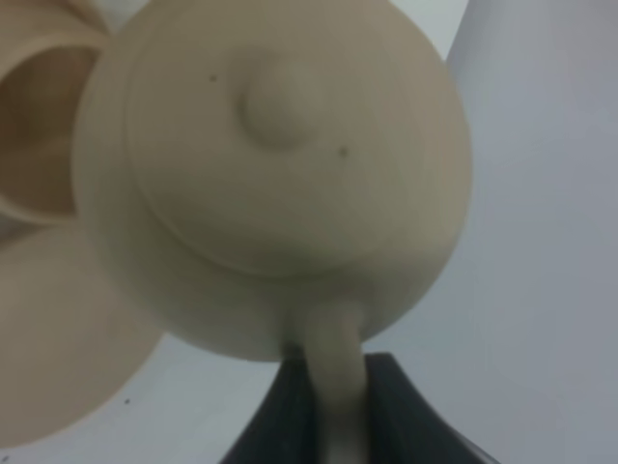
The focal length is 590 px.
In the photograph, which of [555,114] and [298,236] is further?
[555,114]

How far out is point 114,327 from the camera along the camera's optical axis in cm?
28.0

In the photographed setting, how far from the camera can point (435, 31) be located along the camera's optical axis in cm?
42.4

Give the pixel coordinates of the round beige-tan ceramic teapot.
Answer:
(269, 173)

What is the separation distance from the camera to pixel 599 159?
1.366 feet

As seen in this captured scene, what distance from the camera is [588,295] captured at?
443mm

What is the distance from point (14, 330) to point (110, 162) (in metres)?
0.149

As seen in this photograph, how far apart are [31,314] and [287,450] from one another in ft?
0.630

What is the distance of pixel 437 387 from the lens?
20.75 inches

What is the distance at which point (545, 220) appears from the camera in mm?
452

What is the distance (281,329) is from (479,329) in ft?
1.339

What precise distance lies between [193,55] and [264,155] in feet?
0.083

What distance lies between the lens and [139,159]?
4.75 inches

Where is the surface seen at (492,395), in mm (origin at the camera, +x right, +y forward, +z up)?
(153, 498, -137)

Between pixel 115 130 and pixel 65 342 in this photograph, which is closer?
pixel 115 130

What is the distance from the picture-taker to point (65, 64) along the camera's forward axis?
0.176 meters

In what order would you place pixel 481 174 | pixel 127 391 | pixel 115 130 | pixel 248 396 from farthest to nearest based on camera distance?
pixel 481 174 → pixel 248 396 → pixel 127 391 → pixel 115 130

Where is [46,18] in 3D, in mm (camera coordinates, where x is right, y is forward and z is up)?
(-73, 163, 59)
